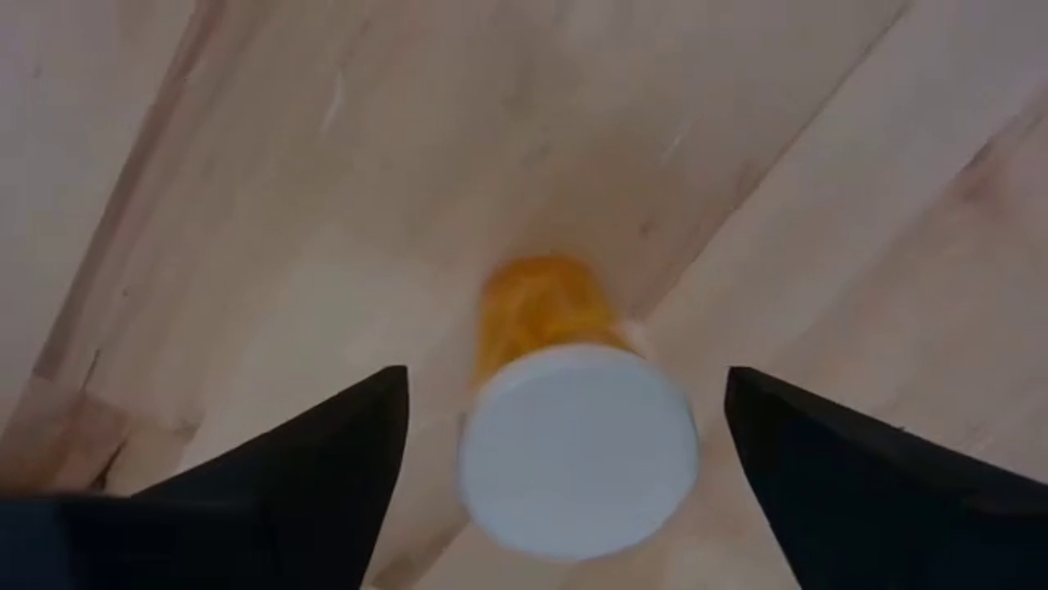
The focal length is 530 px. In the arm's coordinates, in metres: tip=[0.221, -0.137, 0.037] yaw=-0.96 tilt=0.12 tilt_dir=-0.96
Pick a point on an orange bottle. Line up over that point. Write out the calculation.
Orange bottle: pixel (564, 417)
Spot straight below the gripper: (576, 392)
Offset right in the picture ≈ -0.006 m
Offset up in the picture ≈ 0.004 m
Picture right, in the arm's axes = (cos(yaw), sin(yaw)) = (cos(-0.96), sin(-0.96)) = (0.574, -0.819)
Picture up, in the arm's axes = (-sin(yaw), cos(yaw)) = (0.819, 0.574)
Move = offset right × picture right + offset up × picture up = -0.006 × (0.574, -0.819) + 0.004 × (0.819, 0.574) = (0.000, 0.007) m
Target = tip + move = (0.221, -0.137) + (0.000, 0.007) = (0.221, -0.130) m
Distance to move = √(0.000² + 0.007²) = 0.007 m
Lined up before moving (within 0.02 m)? 0.007 < 0.02, so yes
